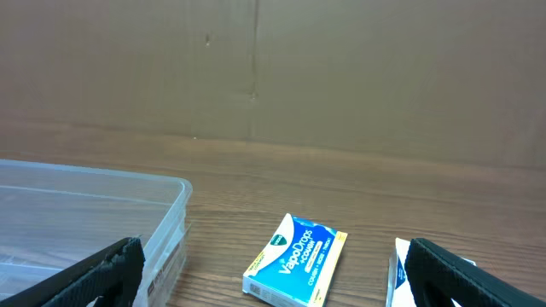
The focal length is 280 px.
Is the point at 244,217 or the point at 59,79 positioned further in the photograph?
the point at 59,79

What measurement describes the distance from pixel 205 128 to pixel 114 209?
13.44 inches

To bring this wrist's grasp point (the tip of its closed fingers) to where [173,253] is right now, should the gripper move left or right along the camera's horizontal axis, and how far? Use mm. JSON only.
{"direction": "left", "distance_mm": 89}

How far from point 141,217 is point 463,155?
65.0cm

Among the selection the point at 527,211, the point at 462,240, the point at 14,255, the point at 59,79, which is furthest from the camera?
the point at 59,79

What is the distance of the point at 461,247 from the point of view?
0.363m

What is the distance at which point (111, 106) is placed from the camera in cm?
64.9

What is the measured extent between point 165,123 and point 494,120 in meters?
0.721

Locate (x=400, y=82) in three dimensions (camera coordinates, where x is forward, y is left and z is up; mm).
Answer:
(564, -266, 144)

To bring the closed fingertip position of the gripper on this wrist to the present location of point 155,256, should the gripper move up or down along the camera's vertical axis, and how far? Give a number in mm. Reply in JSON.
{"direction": "down", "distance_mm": 45}

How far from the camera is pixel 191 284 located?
0.959 feet

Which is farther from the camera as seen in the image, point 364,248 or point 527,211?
point 527,211

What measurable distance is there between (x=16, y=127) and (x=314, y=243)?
2.446 ft

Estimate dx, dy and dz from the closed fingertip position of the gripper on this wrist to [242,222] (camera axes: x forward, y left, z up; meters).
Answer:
(0.294, 0.039, -0.063)

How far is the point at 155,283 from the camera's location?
8.80 inches

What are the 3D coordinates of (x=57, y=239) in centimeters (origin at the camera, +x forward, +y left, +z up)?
(33.9, 26.3, -10.7)

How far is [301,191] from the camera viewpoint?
0.467m

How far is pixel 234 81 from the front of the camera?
59.9cm

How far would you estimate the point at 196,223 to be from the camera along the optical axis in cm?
38.1

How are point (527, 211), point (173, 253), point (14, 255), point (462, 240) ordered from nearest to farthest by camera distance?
point (173, 253), point (14, 255), point (462, 240), point (527, 211)

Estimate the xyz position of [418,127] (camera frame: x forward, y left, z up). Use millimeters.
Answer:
(595, -320, 54)

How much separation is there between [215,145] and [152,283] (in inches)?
16.63

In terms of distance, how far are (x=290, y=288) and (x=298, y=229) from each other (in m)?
0.080

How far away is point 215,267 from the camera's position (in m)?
0.315

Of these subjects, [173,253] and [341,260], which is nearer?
[173,253]

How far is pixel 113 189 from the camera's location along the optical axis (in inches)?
12.42

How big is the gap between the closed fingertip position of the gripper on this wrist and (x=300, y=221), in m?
0.260
